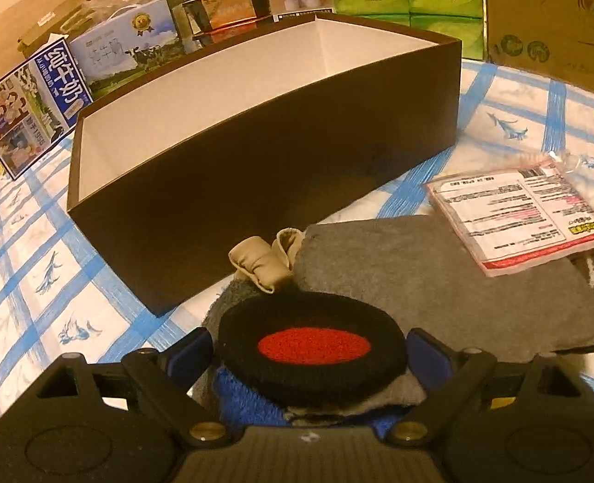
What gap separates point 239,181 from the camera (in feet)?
0.734

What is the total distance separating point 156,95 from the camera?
14.46 inches

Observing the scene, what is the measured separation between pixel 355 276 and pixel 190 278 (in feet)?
0.418

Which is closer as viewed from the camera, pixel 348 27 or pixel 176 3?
pixel 348 27

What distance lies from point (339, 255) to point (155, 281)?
0.132 meters

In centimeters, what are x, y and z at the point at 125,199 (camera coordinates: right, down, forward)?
(-10.2, -2.6, 18.7)

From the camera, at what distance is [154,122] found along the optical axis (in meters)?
0.386

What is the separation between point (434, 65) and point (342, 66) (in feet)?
0.685

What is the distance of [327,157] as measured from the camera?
0.250 m

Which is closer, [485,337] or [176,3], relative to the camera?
[485,337]

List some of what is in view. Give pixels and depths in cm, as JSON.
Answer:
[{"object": "open brown box", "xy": [273, 140], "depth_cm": 21.8}, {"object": "grey cloth", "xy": [412, 278], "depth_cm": 18.4}]

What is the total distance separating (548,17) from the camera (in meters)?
0.339

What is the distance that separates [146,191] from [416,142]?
0.231 meters

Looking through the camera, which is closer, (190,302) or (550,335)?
(550,335)

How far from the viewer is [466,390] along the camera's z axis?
71mm

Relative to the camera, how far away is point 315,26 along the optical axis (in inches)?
16.21

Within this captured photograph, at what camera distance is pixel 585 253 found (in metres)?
0.176

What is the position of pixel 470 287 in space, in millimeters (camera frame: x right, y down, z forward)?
(94, 25, 170)
